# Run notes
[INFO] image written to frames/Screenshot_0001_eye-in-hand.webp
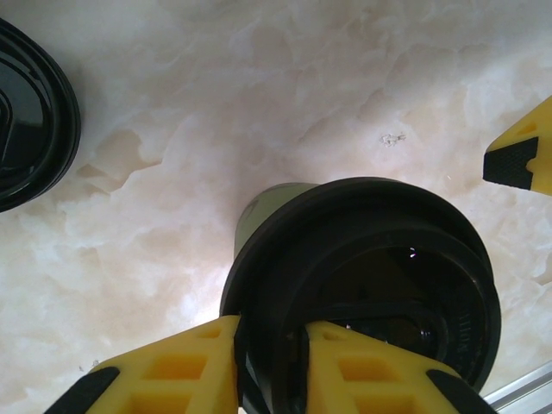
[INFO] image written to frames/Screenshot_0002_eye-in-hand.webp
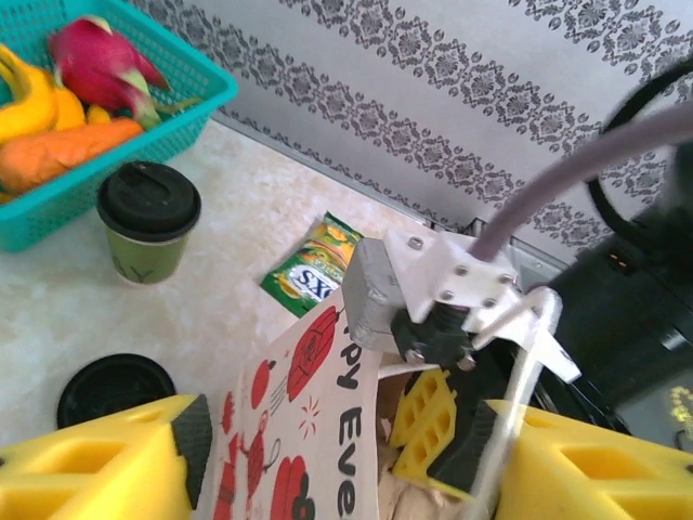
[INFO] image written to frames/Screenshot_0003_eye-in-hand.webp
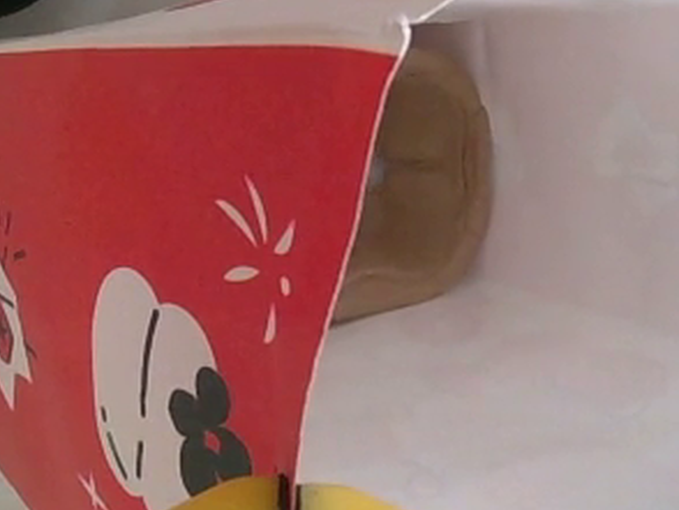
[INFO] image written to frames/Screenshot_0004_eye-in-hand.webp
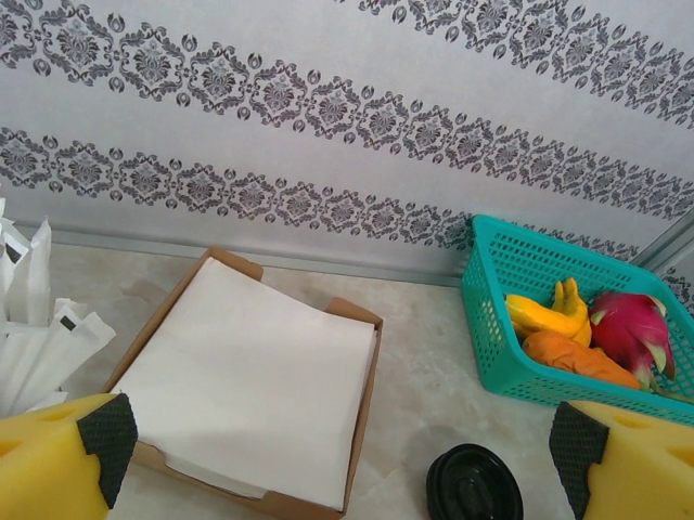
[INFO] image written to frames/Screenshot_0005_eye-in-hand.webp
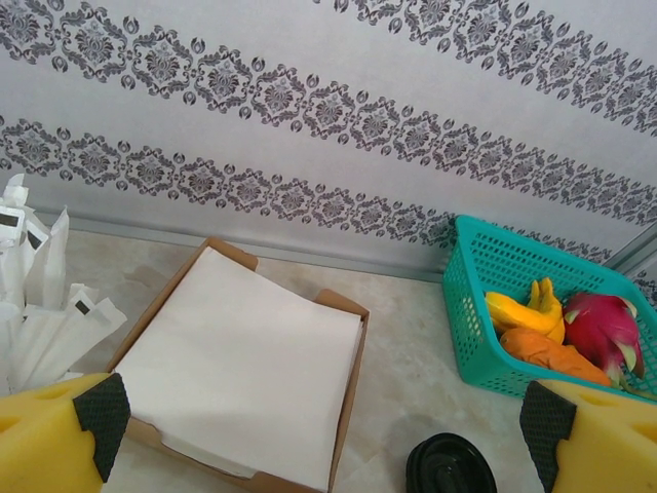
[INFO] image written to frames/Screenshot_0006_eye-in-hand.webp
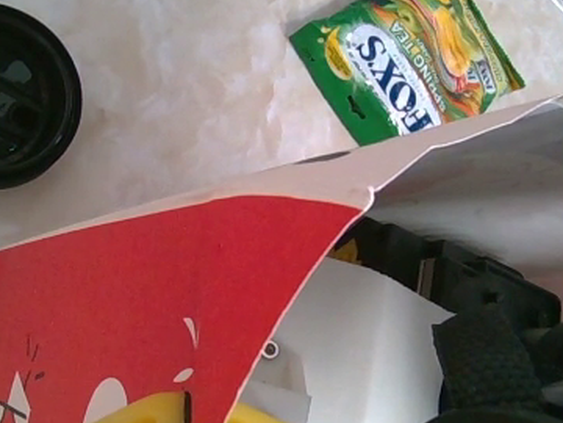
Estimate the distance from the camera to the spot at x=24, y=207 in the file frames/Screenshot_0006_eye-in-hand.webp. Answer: 31.6 cm.
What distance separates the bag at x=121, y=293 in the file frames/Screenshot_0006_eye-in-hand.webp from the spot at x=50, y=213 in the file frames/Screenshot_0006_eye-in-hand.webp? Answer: 22.7 cm.
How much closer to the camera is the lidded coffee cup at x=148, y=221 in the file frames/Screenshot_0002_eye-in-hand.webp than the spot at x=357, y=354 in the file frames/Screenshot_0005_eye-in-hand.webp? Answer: 7.0 cm.
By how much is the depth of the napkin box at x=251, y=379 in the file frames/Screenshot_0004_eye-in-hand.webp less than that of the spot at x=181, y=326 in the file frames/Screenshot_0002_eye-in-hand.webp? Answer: 5.9 cm.
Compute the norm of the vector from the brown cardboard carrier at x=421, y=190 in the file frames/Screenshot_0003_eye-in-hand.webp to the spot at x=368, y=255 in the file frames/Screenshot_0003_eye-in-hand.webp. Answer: 3.5 cm.
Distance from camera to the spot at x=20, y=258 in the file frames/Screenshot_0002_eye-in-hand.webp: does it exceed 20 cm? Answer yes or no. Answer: Yes.
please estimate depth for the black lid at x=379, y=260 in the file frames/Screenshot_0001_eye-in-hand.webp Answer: 9.6 cm.
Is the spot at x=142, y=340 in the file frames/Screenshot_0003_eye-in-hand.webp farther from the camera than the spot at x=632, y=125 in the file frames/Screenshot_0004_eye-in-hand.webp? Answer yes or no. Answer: No.
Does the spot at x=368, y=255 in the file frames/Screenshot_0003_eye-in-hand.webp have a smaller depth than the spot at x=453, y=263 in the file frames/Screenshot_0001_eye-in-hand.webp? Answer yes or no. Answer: No.
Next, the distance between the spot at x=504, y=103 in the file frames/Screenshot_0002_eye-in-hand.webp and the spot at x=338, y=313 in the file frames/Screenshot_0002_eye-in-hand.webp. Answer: 51.6 cm.
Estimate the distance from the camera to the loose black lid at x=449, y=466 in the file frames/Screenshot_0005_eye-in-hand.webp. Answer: 40.9 cm.
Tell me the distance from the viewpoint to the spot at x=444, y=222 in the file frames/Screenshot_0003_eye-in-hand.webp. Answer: 37.3 cm.
